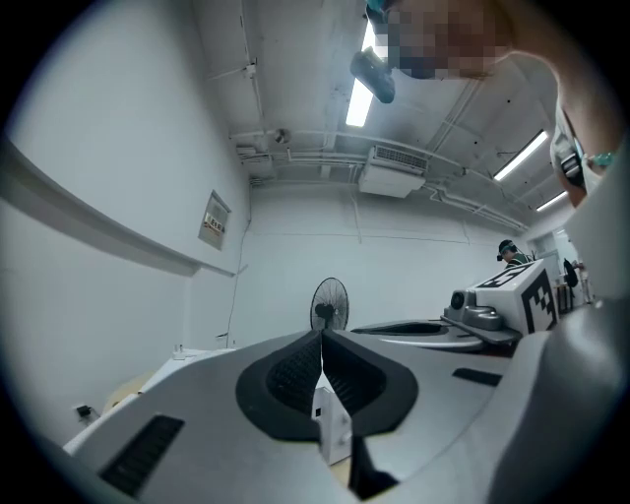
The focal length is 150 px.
Looking through the camera, the point at x=270, y=139 is about 1.60 m away.
The vector from the point at x=241, y=199 to the point at x=250, y=218 has a length of 0.33 m.
From the viewpoint of this photo, the point at x=250, y=218 is 2.19 m away.
